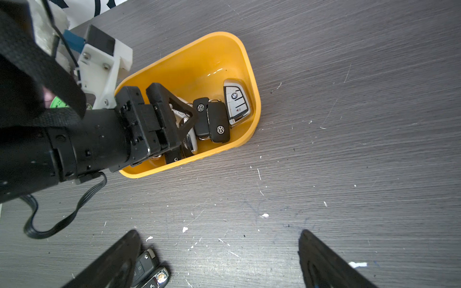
[request] Which is closer to the robot gripper's fingertips: the black car key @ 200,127, or the shallow yellow-orange plastic storage box @ 192,72?
A. the shallow yellow-orange plastic storage box B. the black car key
[reply] B. the black car key
[request] Tell me: which way should the gripper move sideways to avoid the key fob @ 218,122, left or right?
A. left B. right
[reply] B. right
[request] gripper goes 39cm forward, fingertips short of the key fob?
A. No B. Yes
[reply] A. No
[request] Does the shallow yellow-orange plastic storage box @ 192,72 need to move down or up in the image so that it reaches the key fob?
A. down B. up
[reply] A. down
